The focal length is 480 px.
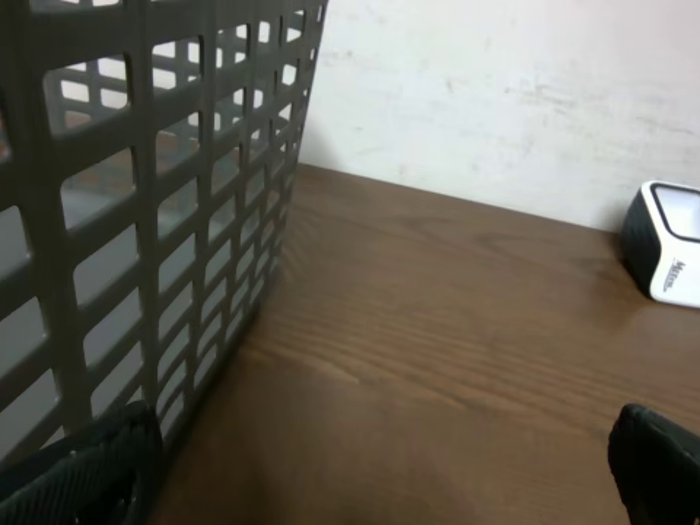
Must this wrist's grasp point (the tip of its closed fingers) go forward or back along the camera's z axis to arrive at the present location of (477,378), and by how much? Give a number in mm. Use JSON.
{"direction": "forward", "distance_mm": 248}

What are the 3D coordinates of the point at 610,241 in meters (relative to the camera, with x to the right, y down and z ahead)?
(0.322, -0.026, 0.562)

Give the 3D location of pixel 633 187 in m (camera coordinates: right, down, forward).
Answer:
(0.345, -0.091, 0.550)

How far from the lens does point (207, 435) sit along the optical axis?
27.9cm

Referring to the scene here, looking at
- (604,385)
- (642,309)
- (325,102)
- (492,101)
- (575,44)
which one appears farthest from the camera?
(325,102)

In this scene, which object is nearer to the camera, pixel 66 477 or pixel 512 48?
pixel 66 477

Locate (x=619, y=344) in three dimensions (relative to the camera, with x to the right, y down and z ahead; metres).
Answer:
(0.234, 0.072, 0.395)

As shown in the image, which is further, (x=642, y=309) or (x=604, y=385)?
(x=642, y=309)

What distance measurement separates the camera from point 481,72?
1.739 ft

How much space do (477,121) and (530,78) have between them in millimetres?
74

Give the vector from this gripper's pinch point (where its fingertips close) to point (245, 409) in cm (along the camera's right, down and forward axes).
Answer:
(-7.0, 5.7, 20.3)

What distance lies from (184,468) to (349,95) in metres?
0.460

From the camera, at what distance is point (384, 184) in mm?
614

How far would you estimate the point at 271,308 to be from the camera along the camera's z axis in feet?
1.251

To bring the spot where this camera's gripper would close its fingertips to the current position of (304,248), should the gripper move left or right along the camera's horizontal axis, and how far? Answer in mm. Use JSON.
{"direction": "left", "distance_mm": 49}

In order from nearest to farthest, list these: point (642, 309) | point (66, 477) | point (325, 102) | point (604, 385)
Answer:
point (66, 477) < point (604, 385) < point (642, 309) < point (325, 102)

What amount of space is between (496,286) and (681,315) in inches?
7.45

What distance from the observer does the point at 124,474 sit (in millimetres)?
88

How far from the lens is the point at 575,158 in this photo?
1.807 feet

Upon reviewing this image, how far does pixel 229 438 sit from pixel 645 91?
0.537m

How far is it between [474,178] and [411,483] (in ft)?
1.378

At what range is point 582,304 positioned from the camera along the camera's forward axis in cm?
44.1

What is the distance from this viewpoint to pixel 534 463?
0.944ft

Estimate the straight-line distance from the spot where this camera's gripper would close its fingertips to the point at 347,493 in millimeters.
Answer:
188

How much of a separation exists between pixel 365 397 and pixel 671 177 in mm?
471

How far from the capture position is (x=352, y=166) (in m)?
0.628
